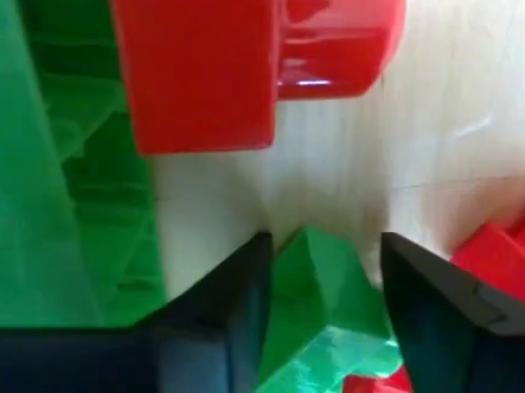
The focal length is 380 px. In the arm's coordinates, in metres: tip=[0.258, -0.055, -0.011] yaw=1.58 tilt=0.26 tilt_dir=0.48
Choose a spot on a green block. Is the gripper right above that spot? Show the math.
Green block: pixel (319, 287)
Spot straight below the gripper: (327, 246)
Error right in the picture ≈ -0.006 m
Error up in the picture ≈ 0.006 m (measured parallel to the ground, though from here the point appears below the landing spot)
Picture right, in the arm's axes = (cos(yaw), sin(yaw)) = (cos(1.58), sin(1.58)) = (-0.009, 1.000)
Picture up, in the arm's axes = (-sin(yaw), cos(yaw)) = (-1.000, -0.009)
Move = error right × picture right + error up × picture up = -0.006 × (-0.009, 1.000) + 0.006 × (-1.000, -0.009) = (-0.006, -0.006) m
Goal = tip + move = (0.258, -0.055) + (-0.006, -0.006) = (0.252, -0.061) m
Length of the move = √((-0.006)² + (-0.006)²) = 0.008 m
Lined up (within 0.02 m)? 0.008 < 0.02, so yes
